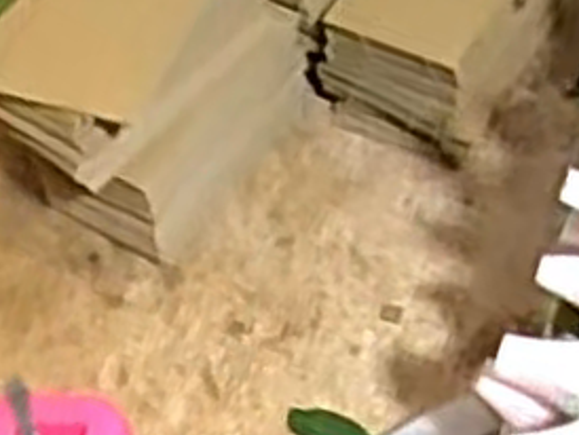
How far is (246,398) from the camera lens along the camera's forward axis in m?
0.736

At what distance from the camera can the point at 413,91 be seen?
78.2 cm

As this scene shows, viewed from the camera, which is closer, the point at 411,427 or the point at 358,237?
the point at 411,427

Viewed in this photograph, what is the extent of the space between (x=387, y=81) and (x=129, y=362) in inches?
8.04

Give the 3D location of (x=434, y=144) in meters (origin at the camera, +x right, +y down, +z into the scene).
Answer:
(0.081, -0.040, 0.816)

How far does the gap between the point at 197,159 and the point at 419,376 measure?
16.2 centimetres

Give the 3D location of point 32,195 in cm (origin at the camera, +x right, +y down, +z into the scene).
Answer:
(-14.6, -1.2, 82.3)

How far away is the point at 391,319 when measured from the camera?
2.498ft

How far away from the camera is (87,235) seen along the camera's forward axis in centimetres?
80.5

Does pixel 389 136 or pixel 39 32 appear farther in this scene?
pixel 389 136

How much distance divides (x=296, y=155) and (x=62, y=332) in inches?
6.80

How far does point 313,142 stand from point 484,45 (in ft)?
0.377

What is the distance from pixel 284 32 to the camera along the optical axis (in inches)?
31.15

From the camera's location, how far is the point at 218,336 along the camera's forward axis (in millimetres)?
761

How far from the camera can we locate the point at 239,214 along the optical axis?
0.806 m

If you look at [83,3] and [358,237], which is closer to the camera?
[83,3]

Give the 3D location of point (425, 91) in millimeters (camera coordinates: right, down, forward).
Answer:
(73, -67, 779)

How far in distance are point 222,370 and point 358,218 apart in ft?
0.392

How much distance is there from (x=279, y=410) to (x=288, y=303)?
65 millimetres

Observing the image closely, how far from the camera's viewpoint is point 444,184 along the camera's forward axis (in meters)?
0.820

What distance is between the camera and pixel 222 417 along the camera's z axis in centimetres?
73.0
